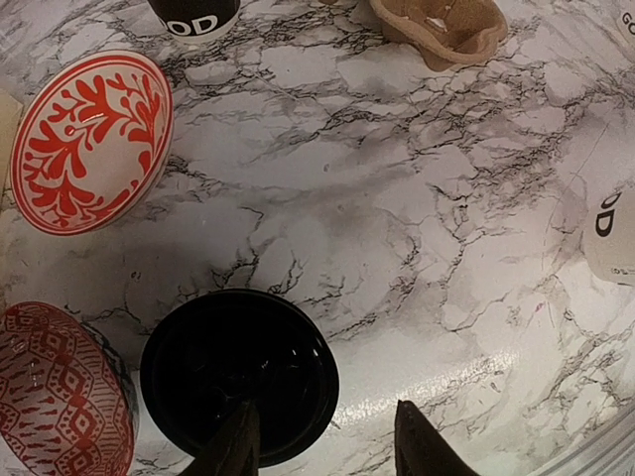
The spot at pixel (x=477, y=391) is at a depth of 206mm.
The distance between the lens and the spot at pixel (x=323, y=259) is 208mm.
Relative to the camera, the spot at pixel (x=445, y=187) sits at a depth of 222mm.
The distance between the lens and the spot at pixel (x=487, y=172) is 227mm.
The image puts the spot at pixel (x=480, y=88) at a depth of 237mm.
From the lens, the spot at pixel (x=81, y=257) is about 192mm away.
